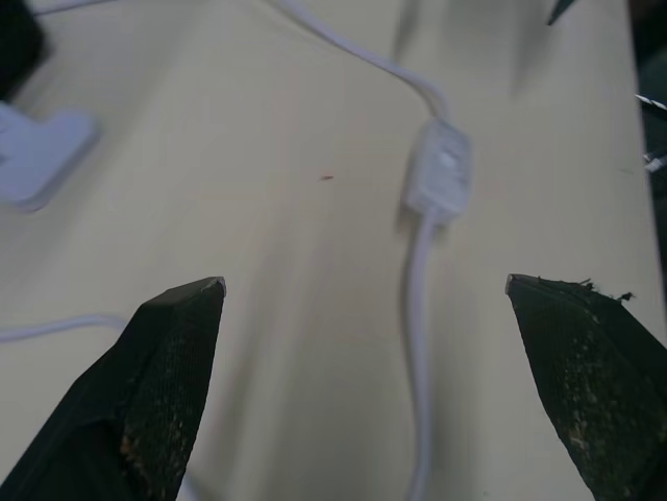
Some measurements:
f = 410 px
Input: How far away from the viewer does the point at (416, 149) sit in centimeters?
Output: ~22.6 cm
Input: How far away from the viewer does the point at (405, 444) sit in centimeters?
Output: ~16.4 cm
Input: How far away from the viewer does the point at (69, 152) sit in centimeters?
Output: ~22.7 cm
